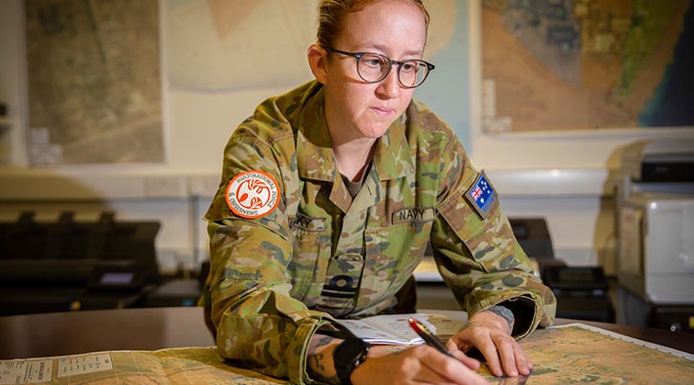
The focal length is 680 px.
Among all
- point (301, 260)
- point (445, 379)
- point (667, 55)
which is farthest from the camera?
point (667, 55)

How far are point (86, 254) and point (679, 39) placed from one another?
272 centimetres

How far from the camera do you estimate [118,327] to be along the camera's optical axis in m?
1.34

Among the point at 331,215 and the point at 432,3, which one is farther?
the point at 432,3

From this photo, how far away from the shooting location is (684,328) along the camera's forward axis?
98.1 inches

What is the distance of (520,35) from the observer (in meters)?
3.07

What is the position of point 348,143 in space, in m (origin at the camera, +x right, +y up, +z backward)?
(0.00, 0.10, -1.37)

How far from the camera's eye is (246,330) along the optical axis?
1.04 m

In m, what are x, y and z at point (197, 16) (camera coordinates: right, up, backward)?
(-0.71, 0.83, -3.21)

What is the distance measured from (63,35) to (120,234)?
1063mm

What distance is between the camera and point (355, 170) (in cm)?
140

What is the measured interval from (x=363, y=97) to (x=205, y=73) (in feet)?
7.12

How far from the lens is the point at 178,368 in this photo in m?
1.02

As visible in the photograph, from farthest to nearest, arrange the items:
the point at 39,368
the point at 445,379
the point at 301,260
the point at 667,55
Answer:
the point at 667,55 → the point at 301,260 → the point at 39,368 → the point at 445,379

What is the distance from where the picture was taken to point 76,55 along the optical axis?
10.7 ft

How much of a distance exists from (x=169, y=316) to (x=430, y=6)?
83.0 inches

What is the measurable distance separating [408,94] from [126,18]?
2403mm

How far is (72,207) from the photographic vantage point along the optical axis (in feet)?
11.0

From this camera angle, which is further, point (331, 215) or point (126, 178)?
point (126, 178)

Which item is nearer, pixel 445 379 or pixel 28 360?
pixel 445 379

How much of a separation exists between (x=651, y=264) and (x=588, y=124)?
0.78 metres

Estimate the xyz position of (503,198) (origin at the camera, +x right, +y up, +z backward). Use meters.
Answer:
(0.72, -0.03, -3.14)

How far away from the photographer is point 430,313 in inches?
54.0
